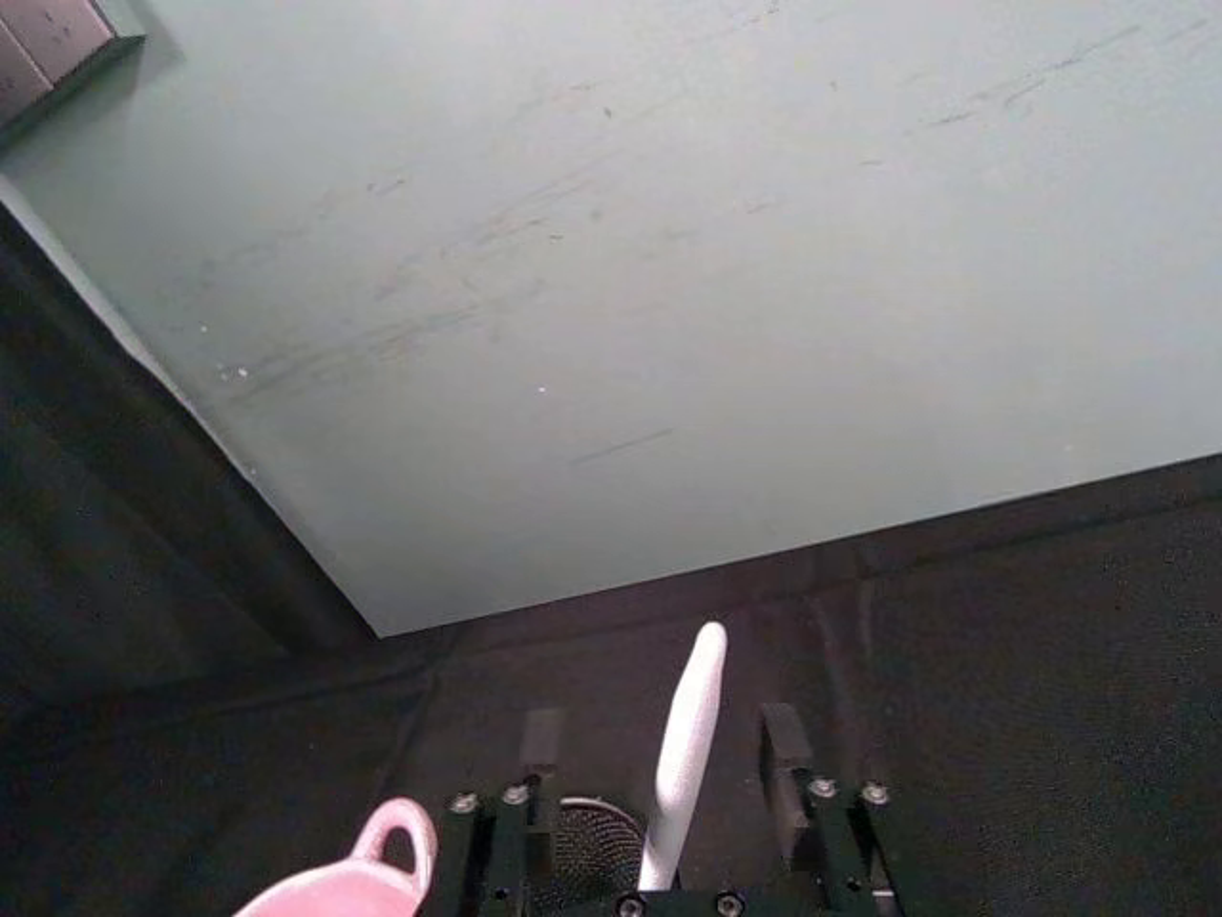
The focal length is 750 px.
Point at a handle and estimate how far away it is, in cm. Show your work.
Location: (688, 734)
Endpoints: (659, 752), (707, 762)
Size in the image = sqrt((707 - 659)**2 + (762 - 752)**2) = 49 px
True size ~ 1.1 cm
Depth = focal length * true size / size in the image = 750 * 1.1 / 49 = 16.8 cm
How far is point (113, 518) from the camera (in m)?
0.835
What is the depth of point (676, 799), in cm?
15.7
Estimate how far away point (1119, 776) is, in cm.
27.6
